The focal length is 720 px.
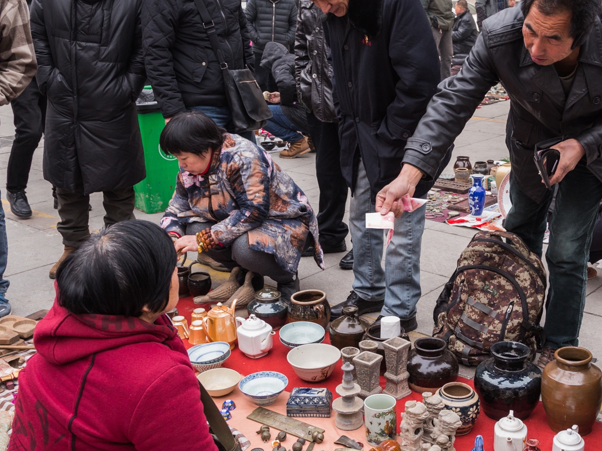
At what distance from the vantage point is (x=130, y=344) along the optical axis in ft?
5.69

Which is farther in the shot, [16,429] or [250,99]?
[250,99]

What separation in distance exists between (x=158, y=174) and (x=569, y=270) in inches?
133

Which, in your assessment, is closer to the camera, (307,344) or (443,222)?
(307,344)

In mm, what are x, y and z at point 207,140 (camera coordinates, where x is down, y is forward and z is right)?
(-419, 3648, -459)

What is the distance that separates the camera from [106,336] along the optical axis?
1.71 meters

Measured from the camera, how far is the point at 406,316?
3.53 m

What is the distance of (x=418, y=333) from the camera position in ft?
11.8

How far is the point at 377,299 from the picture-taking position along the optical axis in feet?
12.3

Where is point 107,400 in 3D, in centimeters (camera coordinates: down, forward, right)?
(40, 168, -44)

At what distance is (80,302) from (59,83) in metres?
2.84

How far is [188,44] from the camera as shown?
439 centimetres

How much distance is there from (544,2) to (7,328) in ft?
9.13

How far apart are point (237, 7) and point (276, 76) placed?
1809mm

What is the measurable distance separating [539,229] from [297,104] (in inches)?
135

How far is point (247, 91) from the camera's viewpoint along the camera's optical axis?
450 centimetres

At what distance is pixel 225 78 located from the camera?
4486 mm

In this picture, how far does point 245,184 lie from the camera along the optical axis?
3782mm

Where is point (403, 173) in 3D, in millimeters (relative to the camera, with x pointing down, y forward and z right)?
(-217, 2977, 428)

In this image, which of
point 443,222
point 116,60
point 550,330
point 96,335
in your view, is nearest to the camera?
point 96,335

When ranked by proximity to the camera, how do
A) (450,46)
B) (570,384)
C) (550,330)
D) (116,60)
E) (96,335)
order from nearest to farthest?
(96,335) < (570,384) < (550,330) < (116,60) < (450,46)

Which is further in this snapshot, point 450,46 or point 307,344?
point 450,46

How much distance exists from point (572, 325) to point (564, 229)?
455mm
